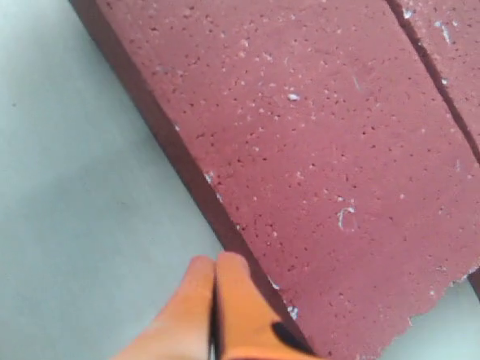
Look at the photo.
- how much further forward from the fingertips to the red brick at (345, 181)
Tell me briefly.
- 6.2 cm more.
- What lateral offset do the fingertips have to make up to be aligned with the red brick at (345, 181)? Tell me briefly.
- Roughly 5.7 cm right.
